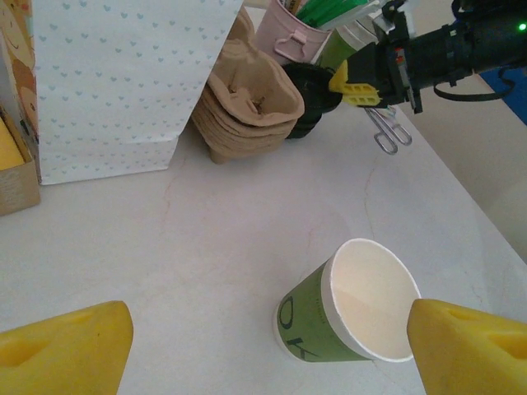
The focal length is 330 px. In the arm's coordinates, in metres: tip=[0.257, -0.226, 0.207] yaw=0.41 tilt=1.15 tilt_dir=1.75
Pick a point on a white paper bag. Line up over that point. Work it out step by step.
White paper bag: at (121, 69)
Where the gripper would land: (148, 390)
Offset right in the picture ≈ -0.075 m
Offset up in the picture ≈ 0.163 m
Picture right, in the arm's axes = (cos(yaw), sin(yaw)) = (cos(0.41), sin(0.41)) = (0.917, 0.399)
Picture up, in the arm's axes = (-sin(yaw), cos(yaw)) = (-0.399, 0.917)
Move = offset right × picture right + offset up × picture up = -0.075 × (0.917, 0.399) + 0.163 × (-0.399, 0.917) = (-0.134, 0.120) m
New position = tip + move = (0.257, -0.226) + (-0.134, 0.120) = (0.123, -0.106) m
Distance to move = √((-0.134)² + 0.120²) = 0.180 m
Already lined up (within 0.02 m)? 0.180 ≥ 0.02, so no
